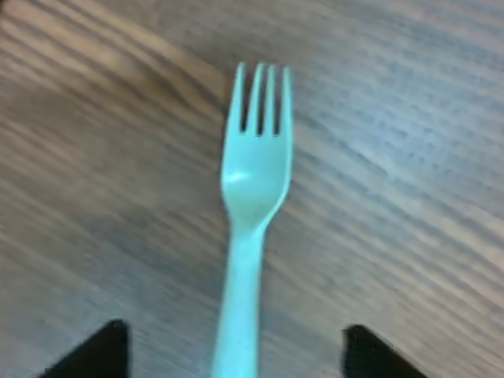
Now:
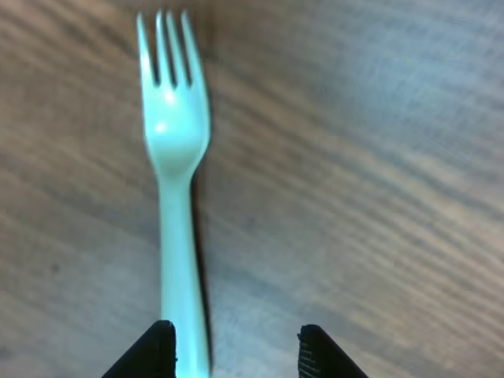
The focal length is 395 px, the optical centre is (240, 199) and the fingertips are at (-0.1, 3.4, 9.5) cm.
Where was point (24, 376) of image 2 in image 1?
out of view
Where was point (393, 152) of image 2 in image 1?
[474, 218]
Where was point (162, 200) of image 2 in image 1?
[233, 244]
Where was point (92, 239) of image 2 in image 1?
[158, 298]
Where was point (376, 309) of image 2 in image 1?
out of view
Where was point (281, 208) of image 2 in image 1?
[361, 270]
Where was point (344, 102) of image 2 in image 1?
[429, 168]
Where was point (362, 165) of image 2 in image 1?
[444, 230]
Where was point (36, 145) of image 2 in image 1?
[112, 199]
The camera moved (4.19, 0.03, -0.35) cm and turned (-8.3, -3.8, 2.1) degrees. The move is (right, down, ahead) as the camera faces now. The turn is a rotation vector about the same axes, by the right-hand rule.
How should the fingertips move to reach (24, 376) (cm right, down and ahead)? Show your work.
Match in image 1: out of view, so can't triangulate
Estimated depth ≈ 18.9 cm
Right of the camera ≈ -10.5 cm
Down from the camera ≈ 8.5 cm
Offset = (right, down, depth) - fingertips = (-10.5, 8.5, 18.9) - (-0.1, 3.4, 9.5) = (-10.4, 5.1, 9.4) cm
Would closing now pinch that exact spot? no
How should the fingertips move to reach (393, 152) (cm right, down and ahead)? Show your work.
Match in image 1: (474, 218)
Lens distortion: small
Corrected for the turn = (474, 218) rotated by (8.3, 3.8, -2.1) degrees = (512, 151)
Parallax in x = 512 - 393 = 119 px
Pixels from centre = 512 - 240 = 272 px
Depth = (focal length × move right - pixels from centre × move ahead) / parallax = (395 × 4.19 - 272 × (-0.35)) / 119 = (1655.05 - (-95.2)) / 119 = 1750.25 / 119 = 14.7 cm
Right of the camera = (x - centre x) × depth / focal length = (393 - 240) × 14.7 / 395 = 5.7 cm
Down from the camera = (y - centre y) × depth / focal length = (152 - 199) × 14.7 / 395 = -1.7 cm
Offset = (right, down, depth) - fingertips = (5.7, -1.7, 14.7) - (-0.1, 3.4, 9.5) = (5.8, -5.1, 5.2) cm
Would closing now pinch that exact spot? no
